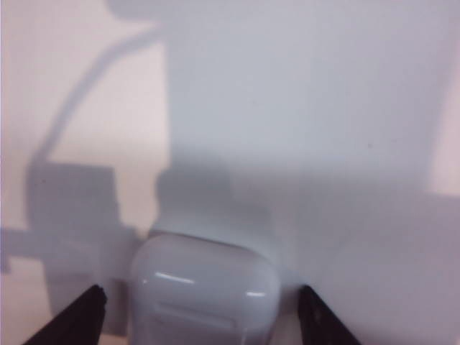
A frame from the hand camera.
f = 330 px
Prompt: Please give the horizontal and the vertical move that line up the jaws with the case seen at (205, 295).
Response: Right: 1 mm, up: 8 mm.

